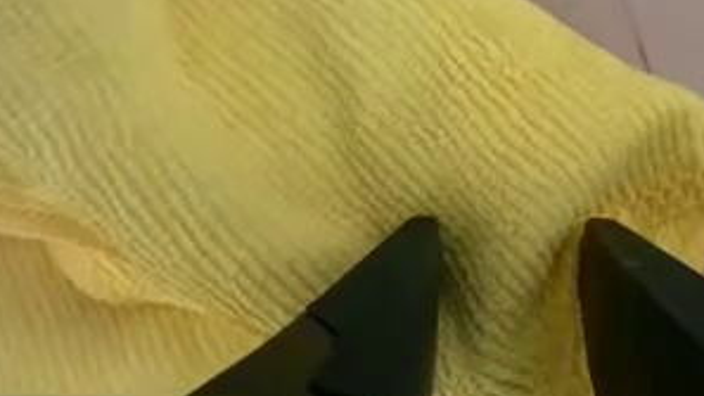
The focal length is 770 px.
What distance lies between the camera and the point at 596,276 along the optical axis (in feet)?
0.306

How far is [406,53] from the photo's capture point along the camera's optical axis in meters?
0.113

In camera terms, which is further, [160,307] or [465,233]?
[160,307]

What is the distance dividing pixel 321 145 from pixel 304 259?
1.7 cm

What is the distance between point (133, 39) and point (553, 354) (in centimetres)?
7.6

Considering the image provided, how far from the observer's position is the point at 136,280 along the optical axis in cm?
12.2

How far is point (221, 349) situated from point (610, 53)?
75mm

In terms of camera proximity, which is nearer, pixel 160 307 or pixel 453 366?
pixel 453 366

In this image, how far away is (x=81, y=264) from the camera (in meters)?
0.128

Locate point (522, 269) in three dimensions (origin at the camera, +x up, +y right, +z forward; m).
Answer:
(-0.010, 0.023, 0.104)

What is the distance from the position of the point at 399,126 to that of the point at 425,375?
0.038 m

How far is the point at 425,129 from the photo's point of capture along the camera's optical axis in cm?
11.0

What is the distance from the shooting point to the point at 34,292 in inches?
5.40

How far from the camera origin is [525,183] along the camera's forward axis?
0.104 metres

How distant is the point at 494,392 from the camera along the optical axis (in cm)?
10.6

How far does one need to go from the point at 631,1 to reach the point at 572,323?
5.5 cm

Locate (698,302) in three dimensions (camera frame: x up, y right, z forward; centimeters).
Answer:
(-1.1, 3.5, 7.6)

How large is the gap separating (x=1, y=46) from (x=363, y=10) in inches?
1.99

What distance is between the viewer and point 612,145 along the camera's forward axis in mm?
103

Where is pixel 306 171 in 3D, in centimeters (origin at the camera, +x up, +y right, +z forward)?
(0.4, -0.6, 11.5)
